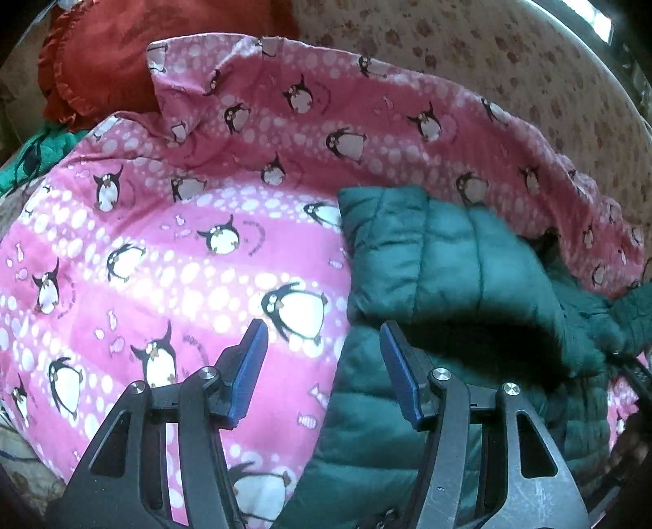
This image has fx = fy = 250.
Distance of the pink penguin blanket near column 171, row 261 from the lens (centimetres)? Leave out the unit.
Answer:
21.2
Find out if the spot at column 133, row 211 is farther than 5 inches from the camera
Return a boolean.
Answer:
true
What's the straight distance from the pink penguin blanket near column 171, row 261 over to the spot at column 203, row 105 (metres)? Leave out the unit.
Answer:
0.215
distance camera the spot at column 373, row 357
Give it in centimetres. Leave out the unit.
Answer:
14.8
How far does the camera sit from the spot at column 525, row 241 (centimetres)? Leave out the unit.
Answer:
30.0
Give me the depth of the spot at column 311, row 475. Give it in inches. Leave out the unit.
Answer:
4.3
